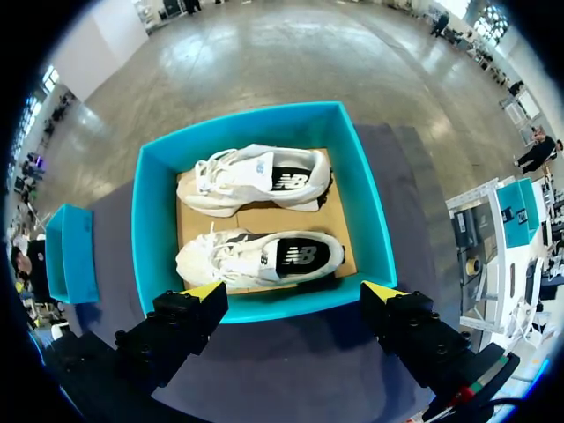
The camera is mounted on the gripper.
(1) Which is nearest the camera out of point 345,271 and point 163,94? Format: JSON
Solution: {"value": "point 345,271"}
(2) depth check: point 292,164 vs point 173,88, which is farther
Format: JSON
Solution: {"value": "point 173,88"}
(3) how far away is point 276,72 from the camera in this shot
Answer in centimeters. Format: JSON
Solution: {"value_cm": 147.7}
(4) Let me know the depth of point 186,152. Answer in centimeters. Format: JSON
Solution: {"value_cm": 30.2}
(5) How far does the camera sit from point 437,226 in centimeters? Format: JSON
Solution: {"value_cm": 37.0}
(6) Could you work out the distance between point 173,88 and point 276,72 in centimeters? Format: JSON
Solution: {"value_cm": 125.5}
